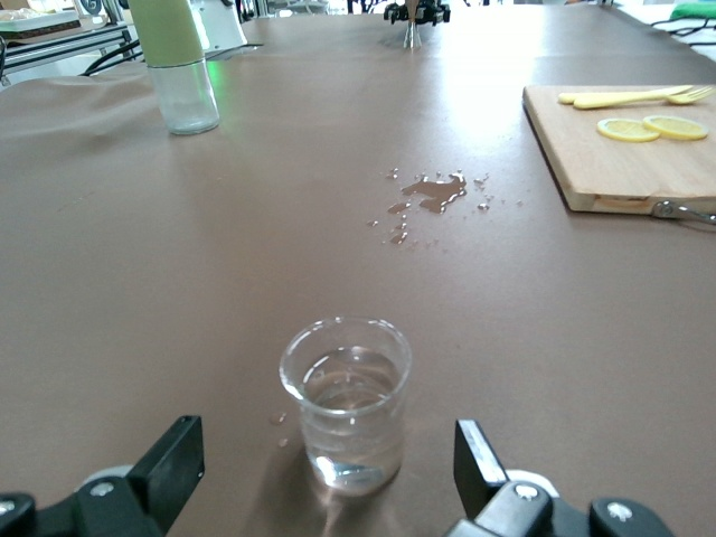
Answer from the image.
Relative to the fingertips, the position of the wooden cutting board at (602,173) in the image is higher.
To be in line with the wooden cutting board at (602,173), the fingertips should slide 8.6 inches right.
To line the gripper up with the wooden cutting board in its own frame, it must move 4.6 inches up.
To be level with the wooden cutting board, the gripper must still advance 8.5 inches.
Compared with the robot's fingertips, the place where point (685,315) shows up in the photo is higher.
